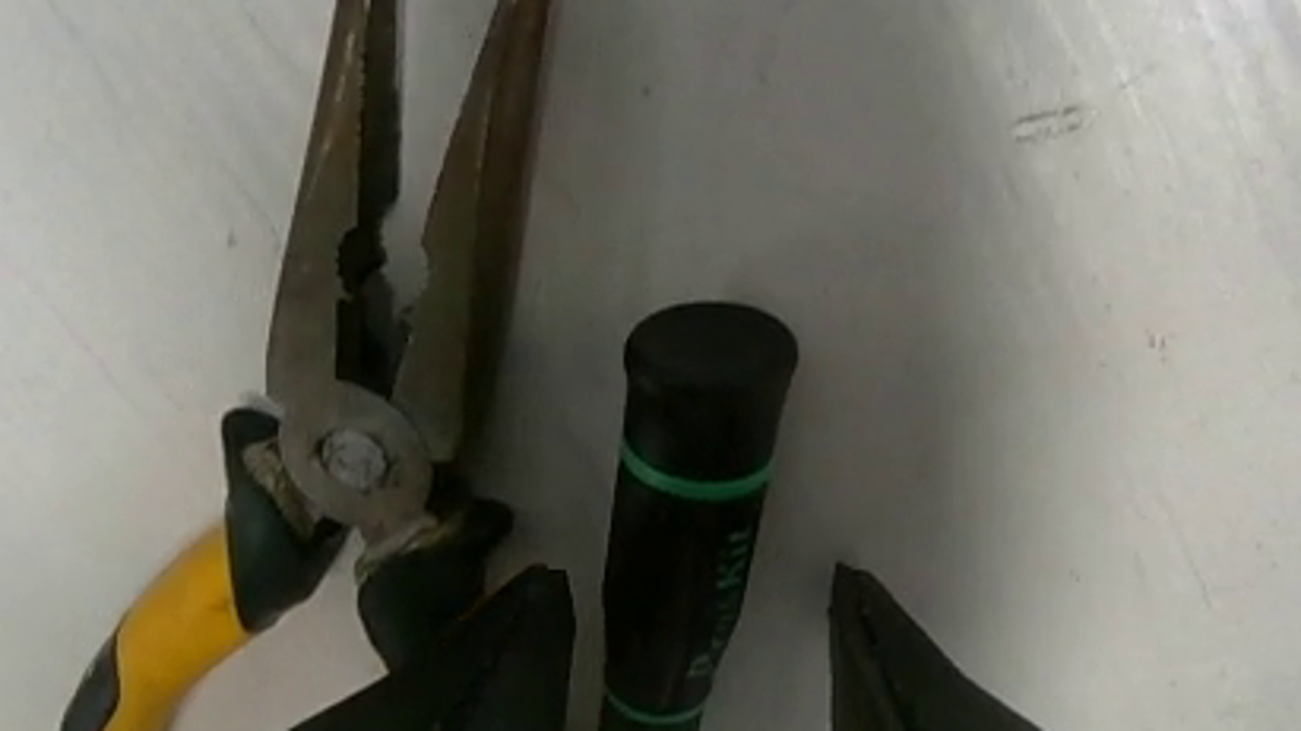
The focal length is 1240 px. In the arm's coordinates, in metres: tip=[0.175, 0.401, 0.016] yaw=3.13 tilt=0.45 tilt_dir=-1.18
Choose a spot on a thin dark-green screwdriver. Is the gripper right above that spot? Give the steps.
Thin dark-green screwdriver: at (669, 602)
Going straight down, the gripper lands at: (698, 599)
Offset right in the picture ~ 0.001 m
Offset up in the picture ~ 0.008 m
Picture right, in the arm's axes = (cos(yaw), sin(yaw)) = (cos(3.13), sin(3.13)) = (-1.000, 0.012)
Picture up, in the arm's axes = (-sin(yaw), cos(yaw)) = (-0.012, -1.000)
Move = offset right * picture right + offset up * picture up = 0.001 * (-1.000, 0.012) + 0.008 * (-0.012, -1.000) = (-0.001, -0.008) m
Goal = tip + move = (0.175, 0.401) + (-0.001, -0.008) = (0.174, 0.393) m
Distance to move = sqrt((-0.001)**2 + (-0.008)**2) = 0.008 m
Lined up (within 0.02 m)? 0.008 < 0.02, so yes
